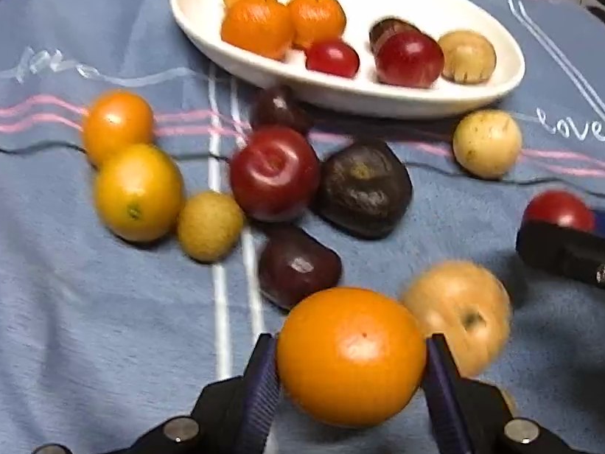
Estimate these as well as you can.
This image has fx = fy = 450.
Is the breadth of the round orange fruit smaller than 0.02 m?

No.

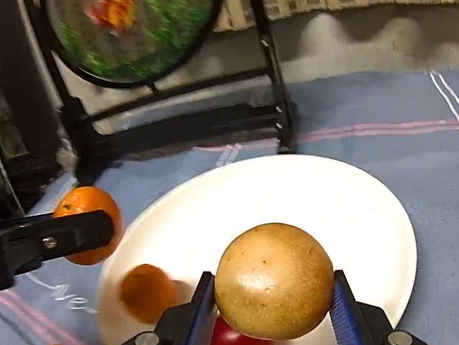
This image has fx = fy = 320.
Is the breadth of the tan round fruit smaller than 0.03 m?

No.

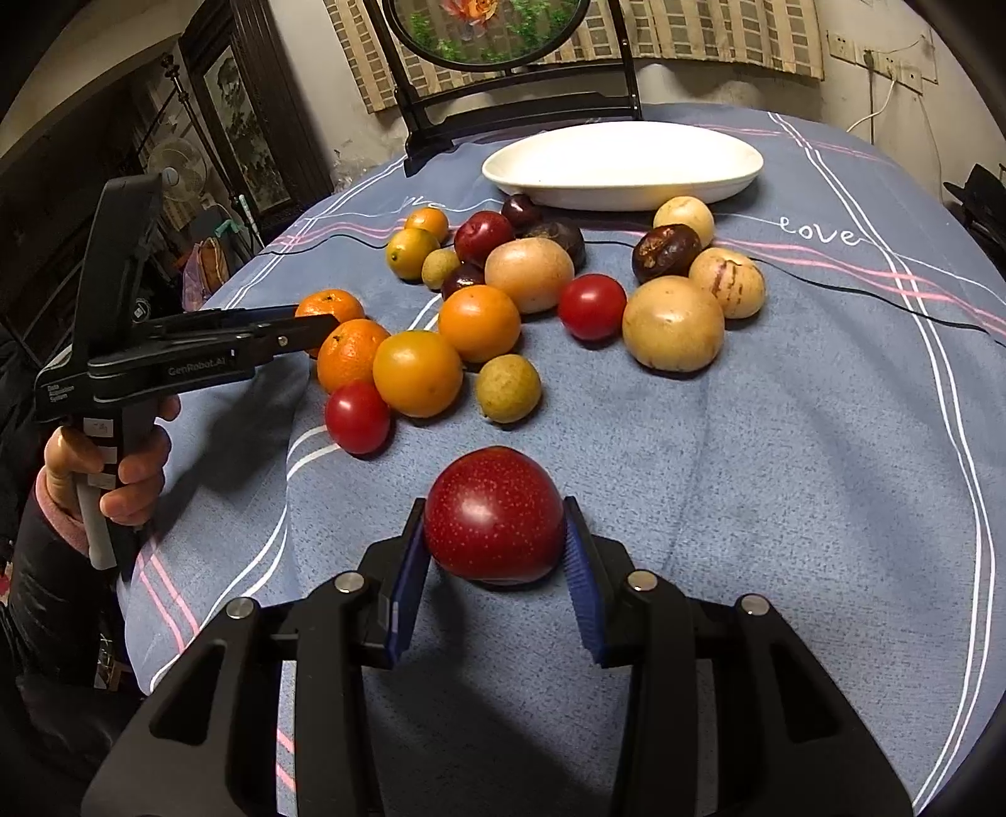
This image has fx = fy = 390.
Is the breadth of the dark red speckled fruit smaller than 0.02 m?

No.

